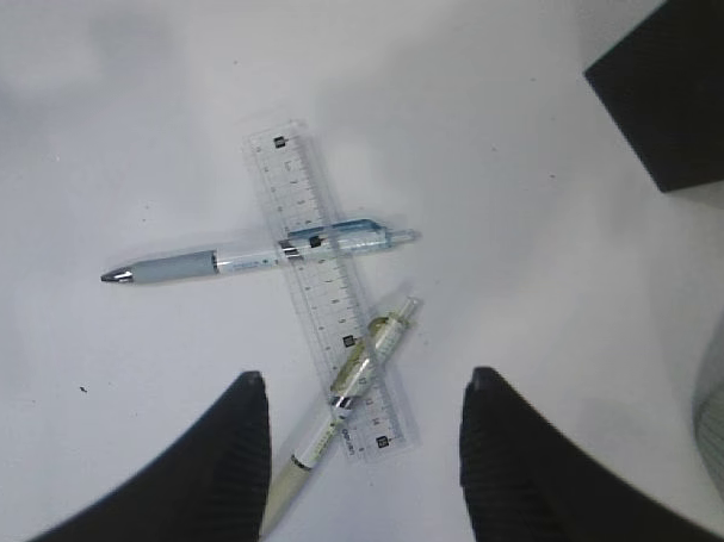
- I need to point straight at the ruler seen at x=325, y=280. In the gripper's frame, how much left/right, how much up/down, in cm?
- 1.6 cm left, 5.4 cm down
